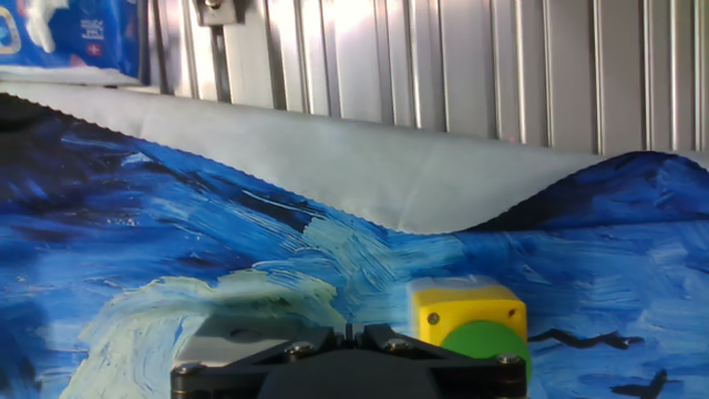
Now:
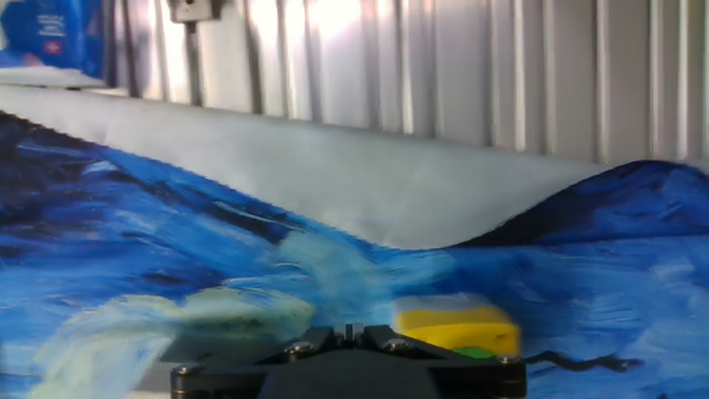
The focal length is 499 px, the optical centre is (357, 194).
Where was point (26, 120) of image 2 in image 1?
[70, 115]
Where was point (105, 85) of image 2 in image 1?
[140, 84]
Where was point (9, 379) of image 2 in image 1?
[58, 356]
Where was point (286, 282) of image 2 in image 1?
[306, 264]
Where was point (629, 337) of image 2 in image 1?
[630, 316]
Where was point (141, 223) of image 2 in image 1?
[174, 210]
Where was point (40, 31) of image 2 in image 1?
[83, 35]
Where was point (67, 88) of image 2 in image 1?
[104, 86]
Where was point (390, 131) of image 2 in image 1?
[402, 125]
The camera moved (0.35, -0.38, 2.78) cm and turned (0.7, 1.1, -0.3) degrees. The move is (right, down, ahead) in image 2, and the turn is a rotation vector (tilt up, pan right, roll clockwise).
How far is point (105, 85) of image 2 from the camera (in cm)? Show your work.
Same point in image 1: (140, 84)
Lens distortion: small
Corrected for the turn = (140, 84) rotated by (-0.7, -1.1, 0.3) degrees = (130, 88)
Shift in x = 130 - 105 = 25 px
Pixels from centre = 130 - 357 = -227 px
Depth = (focal length * move right - pixels from centre * move ahead) / shift = (499 * 0.35 - (-227) * 2.78) / 25 = (174.65 - (-631.06)) / 25 = 805.71 / 25 = 32.2 cm
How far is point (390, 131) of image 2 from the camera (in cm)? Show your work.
Same point in image 1: (402, 125)
Lens distortion: small
Corrected for the turn = (402, 125) rotated by (-0.7, -1.1, 0.3) degrees = (393, 132)
Shift in x = 393 - 390 = 3 px, too small to triangulate
Estimated depth ~ 35.0 cm
